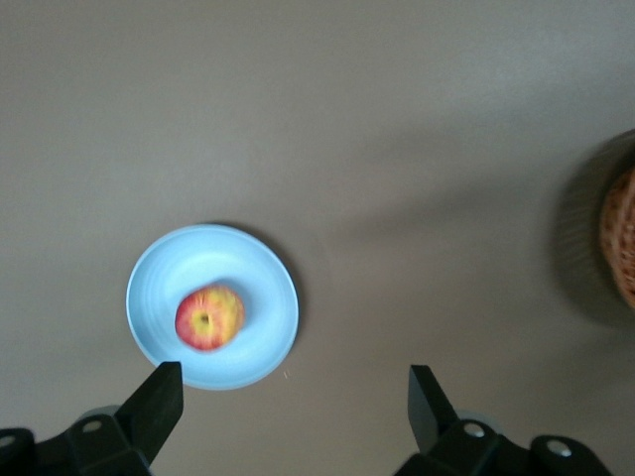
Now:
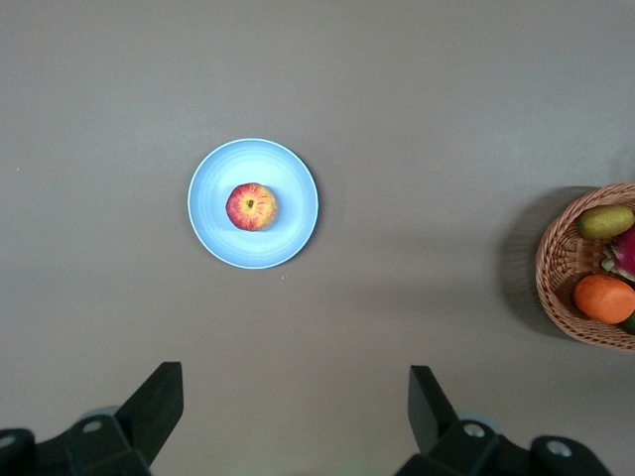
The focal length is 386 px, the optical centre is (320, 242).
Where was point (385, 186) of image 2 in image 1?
[371, 224]
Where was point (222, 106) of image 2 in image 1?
[129, 199]
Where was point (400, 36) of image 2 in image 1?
[319, 20]
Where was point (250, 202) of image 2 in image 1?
[204, 317]
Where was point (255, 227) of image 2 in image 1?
[220, 344]
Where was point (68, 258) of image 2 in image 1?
hidden
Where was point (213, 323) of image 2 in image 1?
[225, 451]
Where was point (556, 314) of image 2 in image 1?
out of view
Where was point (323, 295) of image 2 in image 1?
[343, 378]
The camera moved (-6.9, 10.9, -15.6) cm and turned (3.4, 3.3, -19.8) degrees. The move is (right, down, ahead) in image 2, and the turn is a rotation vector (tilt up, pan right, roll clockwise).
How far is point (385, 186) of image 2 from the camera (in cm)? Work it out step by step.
Match in image 1: (371, 224)
Lens distortion: small
Without the rotation = (371, 224) rotated by (-3.4, -3.3, 19.8) degrees = (348, 261)
Parallax in y = 261 − 186 = 75 px
Pixels from centre = 261 − 242 = 19 px
Depth = (focal length × move down − pixels from centre × move ahead) / parallax = (386 × 10.9 − 19 × (-15.6)) / 75 = (4207.4 − (-296.4)) / 75 = 4503.8 / 75 = 60.1 cm
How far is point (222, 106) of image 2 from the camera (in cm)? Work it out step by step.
Match in image 1: (129, 199)
Lens distortion: small
Without the rotation = (129, 199) rotated by (-3.4, -3.3, 19.8) degrees = (126, 154)
Parallax in x = 126 − 222 = -96 px
Pixels from centre = 126 − 320 = -194 px
Depth = (focal length × move right − pixels from centre × move ahead) / parallax = (386 × (-6.9) − (-194) × (-15.6)) / (-96) = (-2663.4 − 3026.4) / (-96) = -5689.8 / (-96) = 59.3 cm
